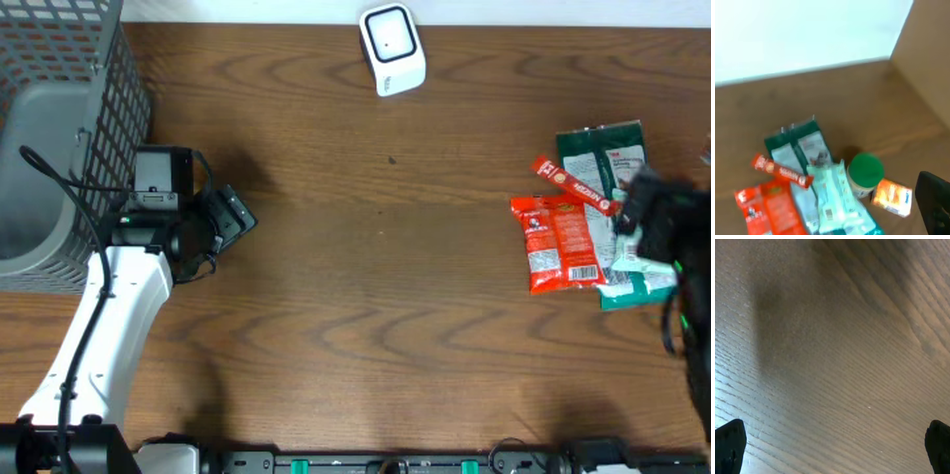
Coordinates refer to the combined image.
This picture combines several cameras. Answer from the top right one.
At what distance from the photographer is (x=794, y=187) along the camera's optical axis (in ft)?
1.49

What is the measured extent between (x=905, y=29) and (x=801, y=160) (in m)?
0.54

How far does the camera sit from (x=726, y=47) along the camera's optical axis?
51.7cm

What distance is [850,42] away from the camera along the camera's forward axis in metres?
0.68

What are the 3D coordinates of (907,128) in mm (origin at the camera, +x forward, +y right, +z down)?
(626, 206, 30)

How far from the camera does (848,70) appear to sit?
743 mm

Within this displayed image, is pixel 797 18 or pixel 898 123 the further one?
pixel 898 123

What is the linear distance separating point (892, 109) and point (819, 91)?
22.6cm

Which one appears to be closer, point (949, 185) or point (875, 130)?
point (949, 185)

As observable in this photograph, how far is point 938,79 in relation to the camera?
64.9cm

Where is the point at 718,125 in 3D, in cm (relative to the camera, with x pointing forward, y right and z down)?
(51.7, -29.7, 2.1)

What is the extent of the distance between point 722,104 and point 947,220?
0.59 m

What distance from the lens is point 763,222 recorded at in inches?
14.90

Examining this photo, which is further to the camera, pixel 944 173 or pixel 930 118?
pixel 930 118

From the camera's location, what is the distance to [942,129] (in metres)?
0.65

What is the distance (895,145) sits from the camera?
58.3 centimetres

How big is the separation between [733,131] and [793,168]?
7.42 inches

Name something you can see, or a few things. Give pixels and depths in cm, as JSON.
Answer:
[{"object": "white wall", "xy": [760, 32], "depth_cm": 52.7}, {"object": "green-lidded jar", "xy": [864, 171], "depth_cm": 42.7}, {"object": "pale teal wipes pack", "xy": [832, 195], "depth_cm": 42.6}, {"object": "orange box", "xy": [894, 195], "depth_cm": 46.3}]
